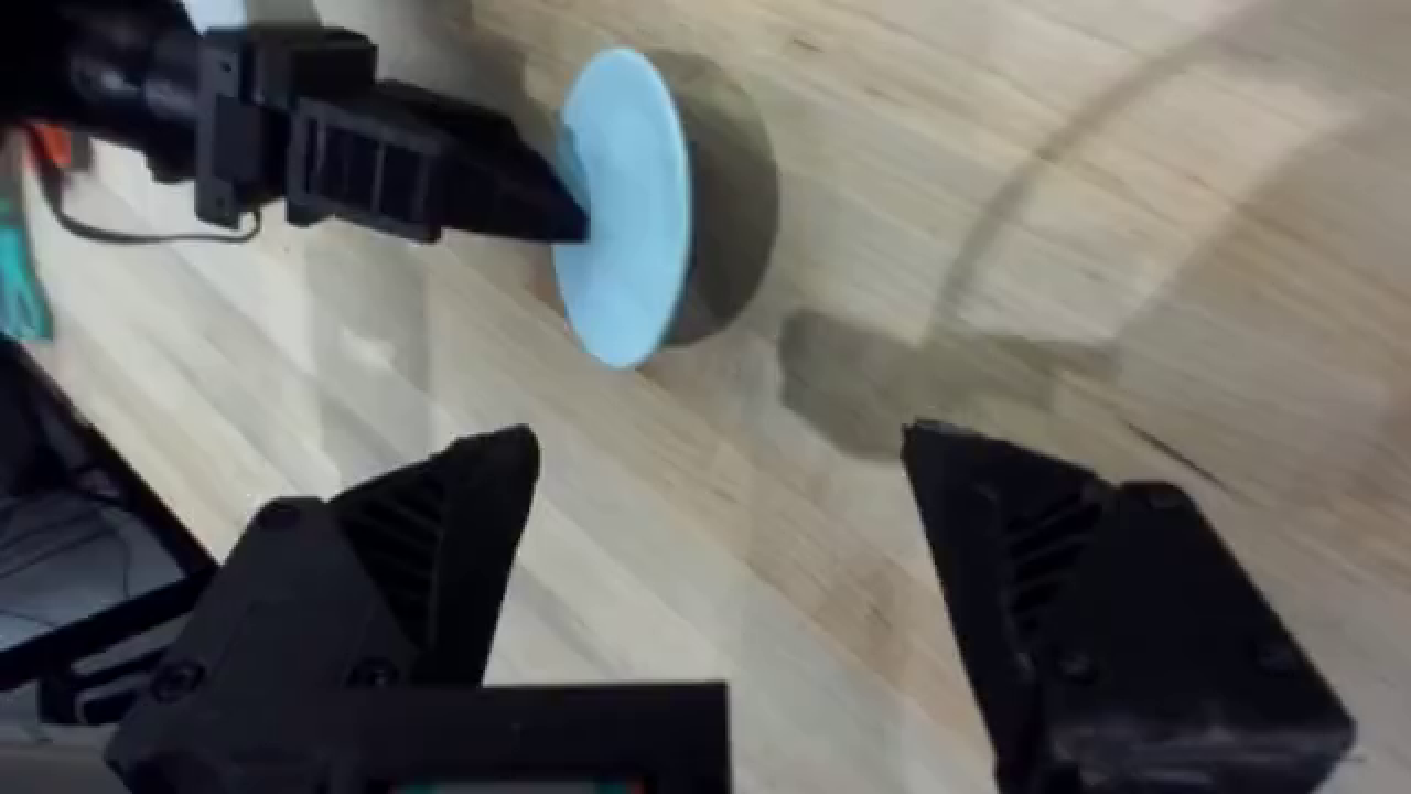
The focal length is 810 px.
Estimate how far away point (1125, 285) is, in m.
0.240
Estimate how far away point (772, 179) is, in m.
0.293
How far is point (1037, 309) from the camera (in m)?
0.255
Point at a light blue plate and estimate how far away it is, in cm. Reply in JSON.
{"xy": [625, 162], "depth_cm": 29.4}
